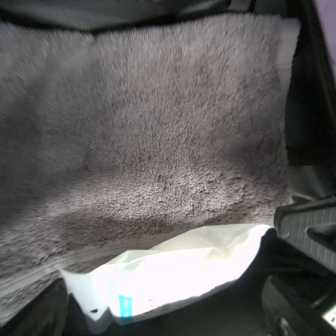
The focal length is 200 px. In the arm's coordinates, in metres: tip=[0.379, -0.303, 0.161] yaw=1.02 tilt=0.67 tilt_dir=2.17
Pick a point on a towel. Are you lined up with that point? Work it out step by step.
Towel: pixel (95, 134)
Spot straight below the gripper: (131, 248)
Gap right in the image ≈ -0.035 m
Gap up in the image ≈ 0.093 m
Image right, in the arm's axes = (cos(yaw), sin(yaw)) = (cos(1.02), sin(1.02)) = (0.523, 0.852)
Image up, in the arm's axes = (-sin(yaw), cos(yaw)) = (-0.852, 0.523)
Move = gap right × image right + gap up × image up = -0.035 × (0.523, 0.852) + 0.093 × (-0.852, 0.523) = (-0.098, 0.019) m
New position = tip + move = (0.379, -0.303) + (-0.098, 0.019) = (0.281, -0.284) m
Length of the move = √((-0.098)² + 0.019²) = 0.100 m
Lined up (within 0.02 m)? 0.100 ≥ 0.02, so no
